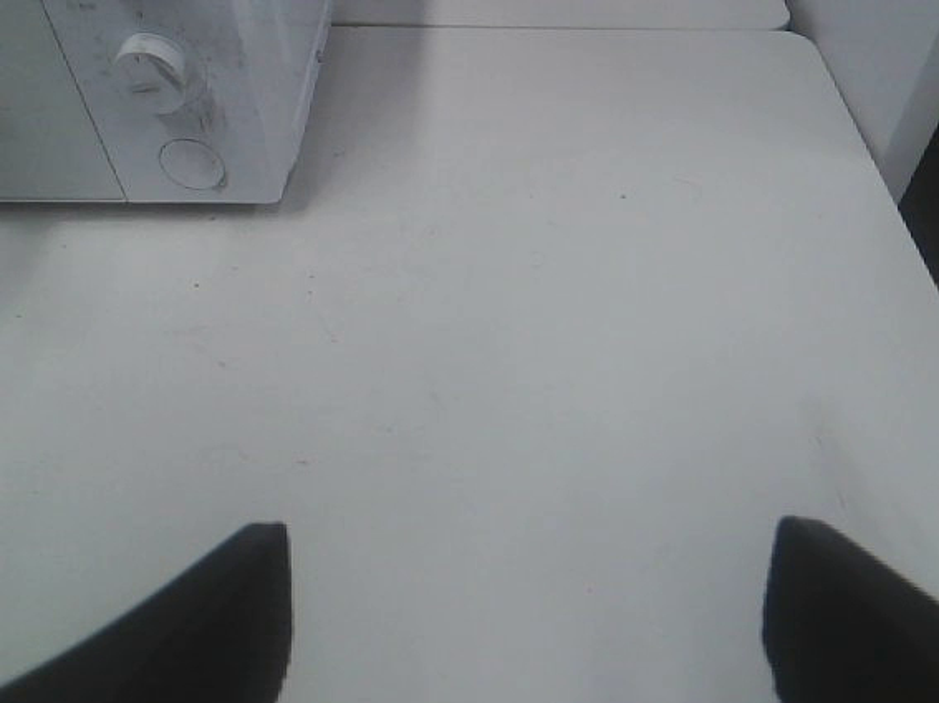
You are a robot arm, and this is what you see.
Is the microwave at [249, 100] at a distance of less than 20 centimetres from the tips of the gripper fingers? no
